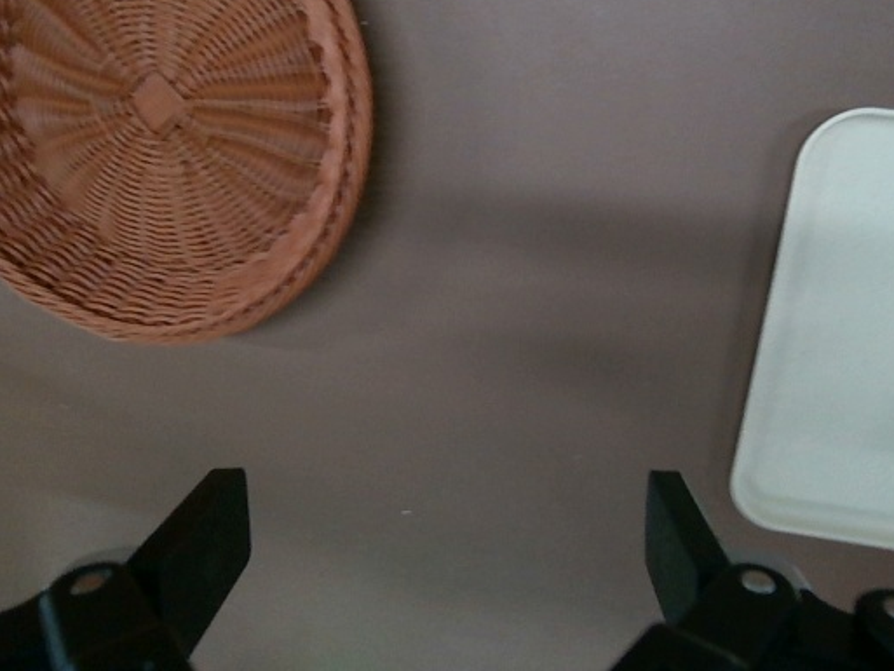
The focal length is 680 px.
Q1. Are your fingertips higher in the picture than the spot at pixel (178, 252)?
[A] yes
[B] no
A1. [B] no

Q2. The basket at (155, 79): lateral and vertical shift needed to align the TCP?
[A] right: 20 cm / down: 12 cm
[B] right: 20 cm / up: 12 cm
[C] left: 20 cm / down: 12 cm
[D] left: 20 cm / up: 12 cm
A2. [D] left: 20 cm / up: 12 cm

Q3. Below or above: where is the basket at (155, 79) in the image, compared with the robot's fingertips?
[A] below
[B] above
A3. [B] above

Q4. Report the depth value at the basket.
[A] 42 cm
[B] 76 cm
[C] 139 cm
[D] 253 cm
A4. [A] 42 cm

